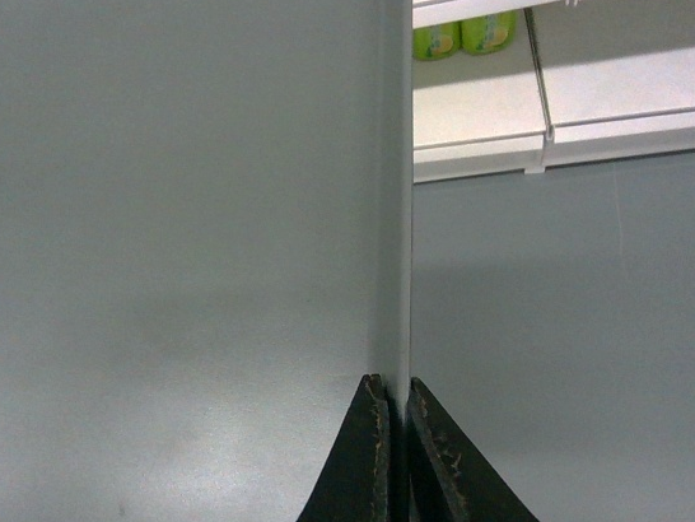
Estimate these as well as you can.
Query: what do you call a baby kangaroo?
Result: a joey
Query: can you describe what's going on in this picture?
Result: two dark, worn gripper fingers reach up from the bottom edge and seem to be holding a thin, flat grey panel edge-on. behind it there's a plain grey floor, with white shelving at the top right. a couple of green items sit on the shelving, partly cut off from view.
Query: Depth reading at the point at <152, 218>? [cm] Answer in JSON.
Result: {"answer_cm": 13.4}
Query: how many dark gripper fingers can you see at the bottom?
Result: two fingers
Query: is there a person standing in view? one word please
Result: no
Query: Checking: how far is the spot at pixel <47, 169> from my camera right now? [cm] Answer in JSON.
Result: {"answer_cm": 14.7}
